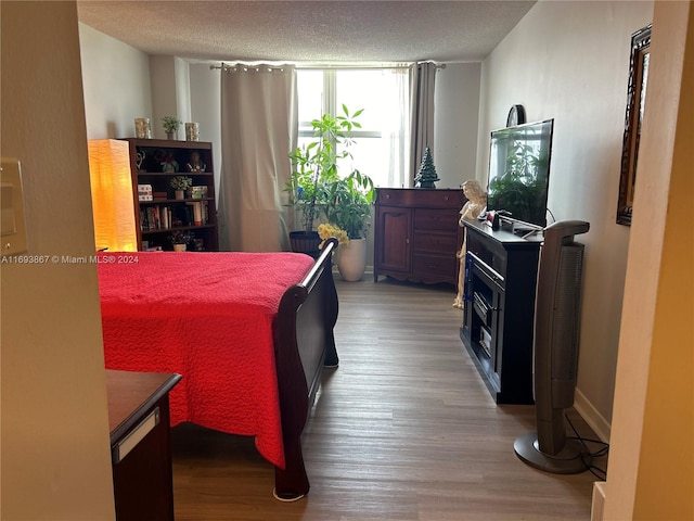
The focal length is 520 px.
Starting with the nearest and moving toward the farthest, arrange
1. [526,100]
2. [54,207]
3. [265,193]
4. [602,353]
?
[54,207], [602,353], [526,100], [265,193]

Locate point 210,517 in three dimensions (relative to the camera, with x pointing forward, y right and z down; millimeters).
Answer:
(1892, -497, 937)

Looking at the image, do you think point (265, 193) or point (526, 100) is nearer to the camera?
point (526, 100)

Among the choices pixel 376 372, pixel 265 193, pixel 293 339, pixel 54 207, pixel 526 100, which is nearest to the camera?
pixel 54 207

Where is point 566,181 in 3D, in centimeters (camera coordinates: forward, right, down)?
(294, 125, -45)

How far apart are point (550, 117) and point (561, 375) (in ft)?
5.75

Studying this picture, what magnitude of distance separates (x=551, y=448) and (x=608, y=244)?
3.16 feet

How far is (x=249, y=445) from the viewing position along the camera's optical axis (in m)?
2.39

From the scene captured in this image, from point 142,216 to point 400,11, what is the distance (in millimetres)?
2875

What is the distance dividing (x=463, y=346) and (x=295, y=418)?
1.95 m

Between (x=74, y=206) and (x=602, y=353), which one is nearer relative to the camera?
(x=74, y=206)

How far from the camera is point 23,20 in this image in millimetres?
608

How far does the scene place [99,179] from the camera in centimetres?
411

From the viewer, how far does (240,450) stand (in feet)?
7.68

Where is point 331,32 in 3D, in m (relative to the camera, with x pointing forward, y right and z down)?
(4.35, -0.13, -1.92)

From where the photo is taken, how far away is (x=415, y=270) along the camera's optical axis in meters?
5.31

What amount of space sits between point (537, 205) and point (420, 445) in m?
1.44

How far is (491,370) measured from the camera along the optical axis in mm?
3006

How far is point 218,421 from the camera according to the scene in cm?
207

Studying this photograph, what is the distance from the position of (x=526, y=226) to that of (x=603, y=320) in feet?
2.61

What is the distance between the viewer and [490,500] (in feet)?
6.52

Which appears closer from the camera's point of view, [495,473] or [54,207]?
[54,207]

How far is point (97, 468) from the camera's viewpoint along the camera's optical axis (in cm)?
80
